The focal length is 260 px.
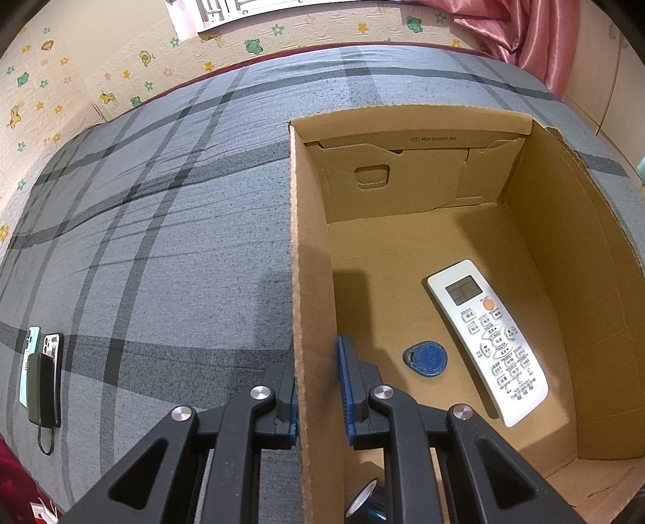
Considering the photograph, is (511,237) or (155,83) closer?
(511,237)

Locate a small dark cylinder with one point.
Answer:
[366,505]

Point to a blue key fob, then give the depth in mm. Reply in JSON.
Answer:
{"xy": [424, 358], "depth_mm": 169}

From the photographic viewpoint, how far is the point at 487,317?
0.161 m

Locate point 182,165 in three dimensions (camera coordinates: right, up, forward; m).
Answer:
(-0.238, 0.170, 0.376)

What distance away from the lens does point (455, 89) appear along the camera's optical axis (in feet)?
1.321

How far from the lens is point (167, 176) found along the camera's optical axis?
1.201 ft

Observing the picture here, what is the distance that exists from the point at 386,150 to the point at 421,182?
0.050 metres

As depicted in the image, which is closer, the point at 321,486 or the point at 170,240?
the point at 321,486

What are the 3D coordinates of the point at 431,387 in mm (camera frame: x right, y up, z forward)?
(80, -90, 160)

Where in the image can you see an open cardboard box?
(546, 221)

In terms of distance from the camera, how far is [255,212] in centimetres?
27.9

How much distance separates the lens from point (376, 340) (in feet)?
0.611

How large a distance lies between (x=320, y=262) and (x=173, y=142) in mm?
494

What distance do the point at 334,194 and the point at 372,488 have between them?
0.230m

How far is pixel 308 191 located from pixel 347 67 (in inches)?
21.57

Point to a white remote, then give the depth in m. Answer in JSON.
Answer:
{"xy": [487, 339], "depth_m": 0.151}

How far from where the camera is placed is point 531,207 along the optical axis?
0.187m

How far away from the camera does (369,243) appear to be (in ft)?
0.758

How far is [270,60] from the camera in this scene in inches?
23.20

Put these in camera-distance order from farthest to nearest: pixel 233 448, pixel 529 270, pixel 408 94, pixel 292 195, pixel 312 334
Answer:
1. pixel 408 94
2. pixel 529 270
3. pixel 292 195
4. pixel 312 334
5. pixel 233 448

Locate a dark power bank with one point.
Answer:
(42, 377)
